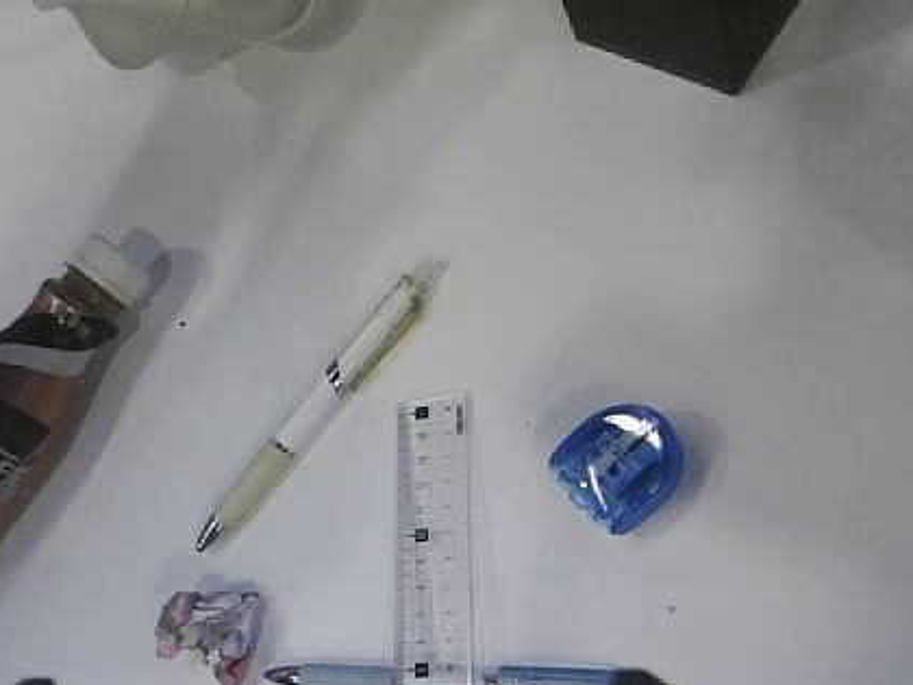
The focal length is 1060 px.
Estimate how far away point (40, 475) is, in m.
0.474
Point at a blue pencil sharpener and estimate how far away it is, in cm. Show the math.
Position in the image: (616, 466)
Edges: (577, 503), (668, 423)
Size in pixels = sqrt((668 - 577)^2 + (503 - 423)^2) = 121 px
Real size: about 4.0 cm
Depth = focal length * real size / size in pixels = 1060 * 4.0 / 121 = 35.0 cm
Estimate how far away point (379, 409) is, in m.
0.423
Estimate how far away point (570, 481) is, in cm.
36.7
